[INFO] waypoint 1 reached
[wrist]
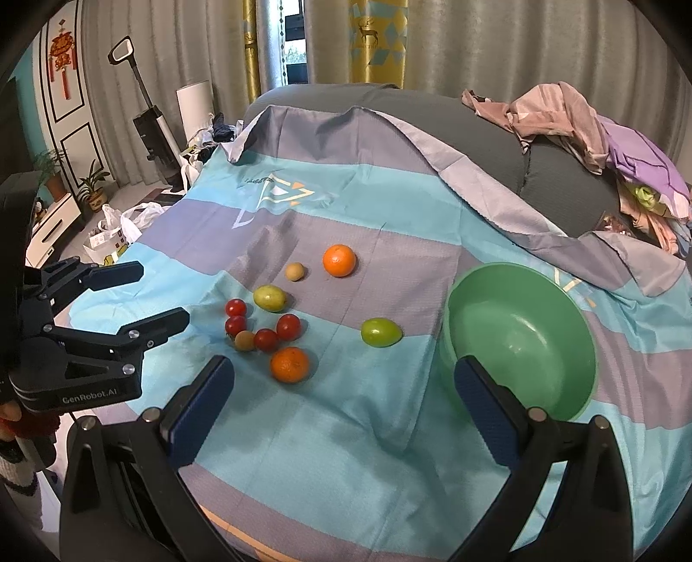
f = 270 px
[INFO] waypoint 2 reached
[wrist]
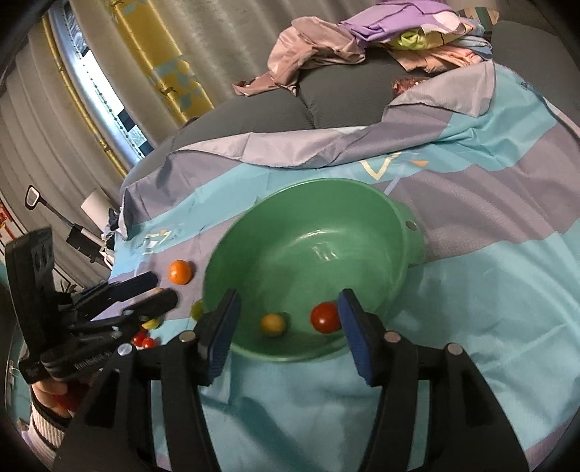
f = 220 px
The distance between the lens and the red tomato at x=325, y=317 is 19.4 cm.
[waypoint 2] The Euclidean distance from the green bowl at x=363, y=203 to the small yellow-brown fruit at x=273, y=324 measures 16.0 cm.
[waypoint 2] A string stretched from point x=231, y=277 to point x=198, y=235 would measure 18.8 cm.
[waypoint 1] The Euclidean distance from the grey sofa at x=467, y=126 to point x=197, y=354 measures 65.1 cm.
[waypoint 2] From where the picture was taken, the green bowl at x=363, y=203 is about 23.3 cm away.
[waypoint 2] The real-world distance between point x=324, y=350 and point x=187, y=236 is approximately 37.9 cm.
